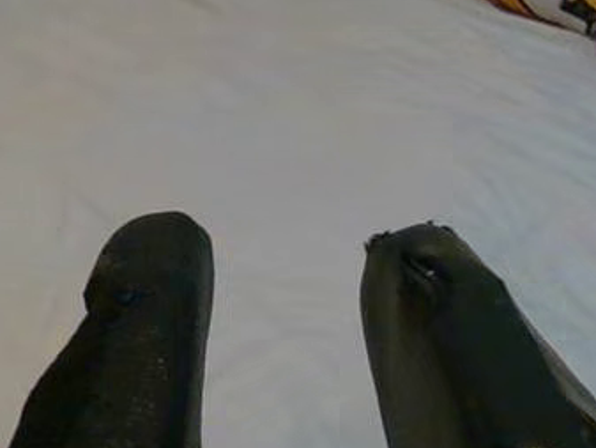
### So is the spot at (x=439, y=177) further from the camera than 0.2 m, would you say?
yes

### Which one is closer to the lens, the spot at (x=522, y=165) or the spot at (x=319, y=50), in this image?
the spot at (x=522, y=165)

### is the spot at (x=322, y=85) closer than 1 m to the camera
yes

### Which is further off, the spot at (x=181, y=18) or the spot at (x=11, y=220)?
the spot at (x=181, y=18)

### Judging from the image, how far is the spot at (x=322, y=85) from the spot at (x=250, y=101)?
0.068 m

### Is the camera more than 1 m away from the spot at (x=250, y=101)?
no

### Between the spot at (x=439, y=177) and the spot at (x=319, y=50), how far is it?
0.202 m

